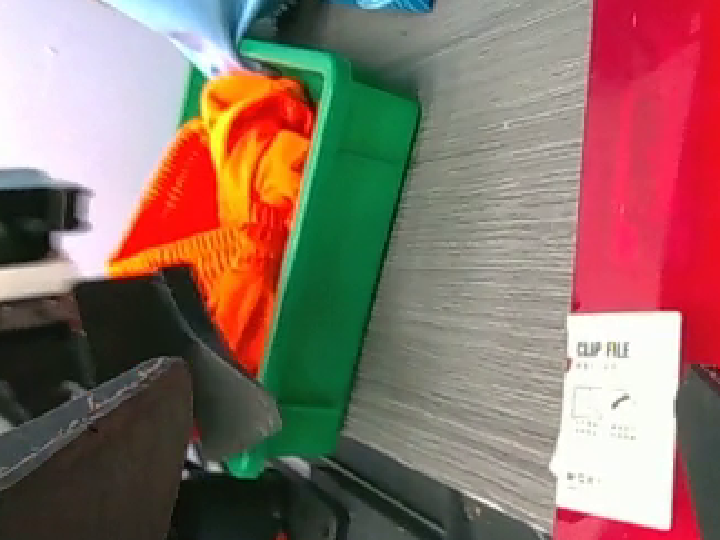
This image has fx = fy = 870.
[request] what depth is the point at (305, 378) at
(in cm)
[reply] 51.1 centimeters.
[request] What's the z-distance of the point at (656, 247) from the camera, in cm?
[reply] 29.4 centimeters.
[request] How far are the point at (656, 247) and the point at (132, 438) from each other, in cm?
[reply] 21.7 centimeters.
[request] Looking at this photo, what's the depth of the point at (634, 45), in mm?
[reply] 317 millimeters.
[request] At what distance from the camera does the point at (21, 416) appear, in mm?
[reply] 334 millimeters.
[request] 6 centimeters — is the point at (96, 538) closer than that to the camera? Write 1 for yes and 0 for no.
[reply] 0
